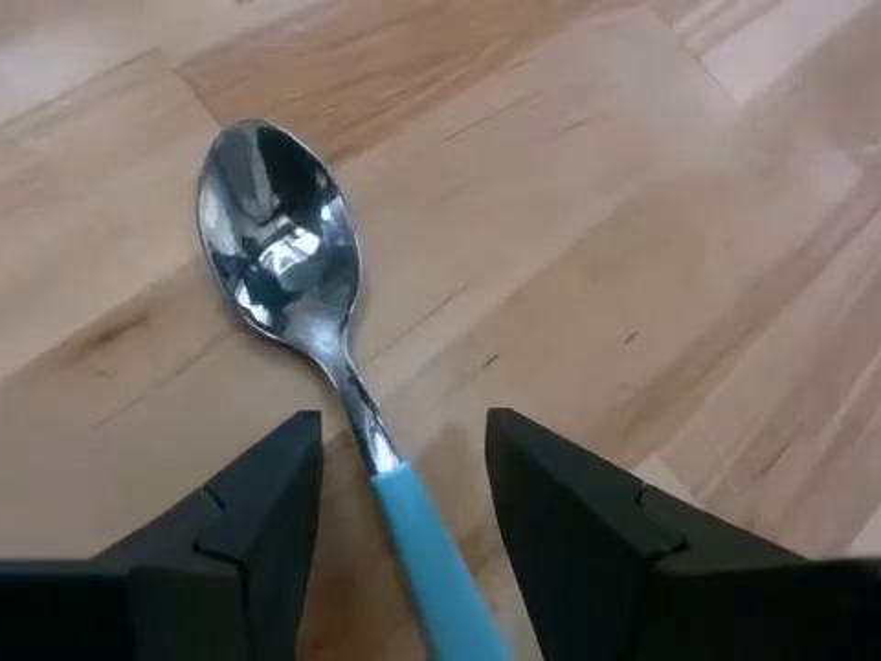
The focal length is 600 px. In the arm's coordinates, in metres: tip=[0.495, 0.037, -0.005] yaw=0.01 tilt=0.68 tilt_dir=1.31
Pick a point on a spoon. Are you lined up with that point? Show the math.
Spoon: pixel (314, 349)
Where the gripper would land if it went straight down: (411, 439)
Error right in the picture ≈ -0.020 m
Error up in the picture ≈ 0.014 m
Picture right, in the arm's axes = (cos(yaw), sin(yaw)) = (cos(0.01), sin(0.01)) = (1.000, 0.010)
Picture up, in the arm's axes = (-sin(yaw), cos(yaw)) = (-0.010, 1.000)
Move = error right * picture right + error up * picture up = -0.020 * (1.000, 0.010) + 0.014 * (-0.010, 1.000) = (-0.020, 0.014) m
Target = tip + move = (0.495, 0.037) + (-0.020, 0.014) = (0.475, 0.051) m
Length of the move = sqrt((-0.020)^2 + 0.014^2) = 0.024 m
Lined up (within 0.02 m)? 0.024 >= 0.02, so no
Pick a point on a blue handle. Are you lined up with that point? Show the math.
Blue handle: pixel (430, 570)
Where the gripper would land if it went straight down: (411, 439)
Error right in the picture ≈ 0.000 m
Error up in the picture ≈ -0.022 m
Picture right, in the arm's axes = (cos(yaw), sin(yaw)) = (cos(0.01), sin(0.01)) = (1.000, 0.010)
Picture up, in the arm's axes = (-sin(yaw), cos(yaw)) = (-0.010, 1.000)
Move = error right * picture right + error up * picture up = 0.000 * (1.000, 0.010) + (-0.022) * (-0.010, 1.000) = (0.000, -0.022) m
Target = tip + move = (0.495, 0.037) + (0.000, -0.022) = (0.495, 0.015) m
Length of the move = sqrt(0.000^2 + (-0.022)^2) = 0.022 m
Lined up (within 0.02 m)? 0.022 >= 0.02, so no
